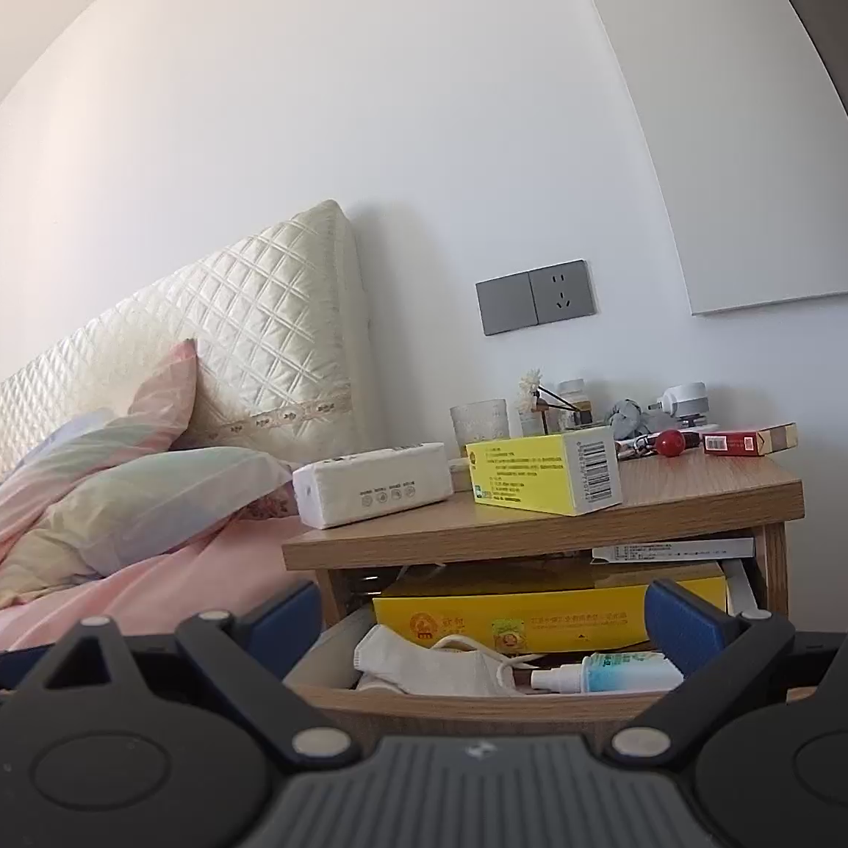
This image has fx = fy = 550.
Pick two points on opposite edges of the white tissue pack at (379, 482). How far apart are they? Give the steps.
True size ≈ 15.0 cm
Edge pixels: (297, 499), (449, 469)
Apparent size = √((449 - 297)² + (499 - 469)²) = 155 px
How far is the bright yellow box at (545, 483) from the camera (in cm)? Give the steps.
True size ≈ 5.2 cm
Edge pixels: (539, 435), (549, 512)
Apparent size = √((549 - 539)² + (512 - 435)²) = 78 px
Depth = focal length × true size / apparent size = 550 × 5.2 / 78 = 36.7 cm
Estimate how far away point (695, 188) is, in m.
0.689
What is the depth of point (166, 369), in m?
0.801
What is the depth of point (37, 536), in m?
0.421
